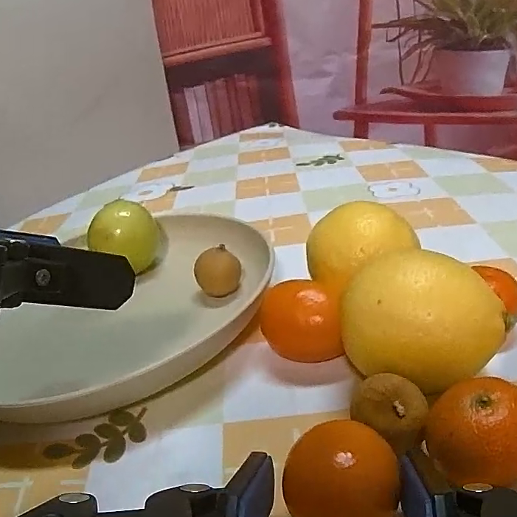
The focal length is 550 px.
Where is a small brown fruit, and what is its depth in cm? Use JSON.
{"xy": [216, 269], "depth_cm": 28.7}
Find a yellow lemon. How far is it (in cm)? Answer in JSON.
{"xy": [421, 316], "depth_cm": 19.2}
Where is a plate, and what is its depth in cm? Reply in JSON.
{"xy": [44, 363], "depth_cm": 26.1}
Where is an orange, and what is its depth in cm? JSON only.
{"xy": [339, 486], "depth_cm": 12.9}
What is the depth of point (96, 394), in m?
0.200
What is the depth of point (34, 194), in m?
1.210
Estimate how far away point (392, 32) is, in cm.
83.3
